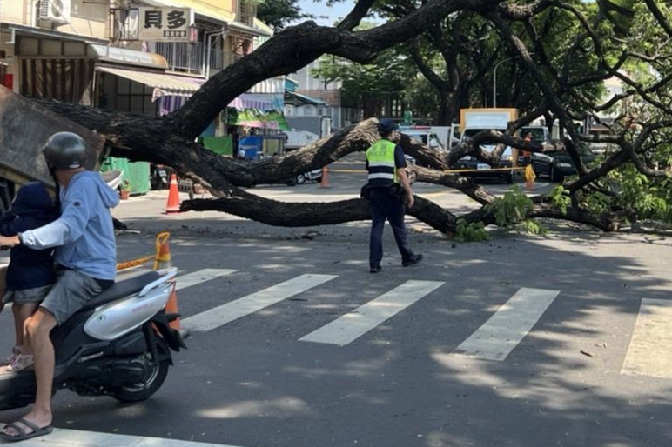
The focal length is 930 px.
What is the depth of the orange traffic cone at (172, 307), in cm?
577.0
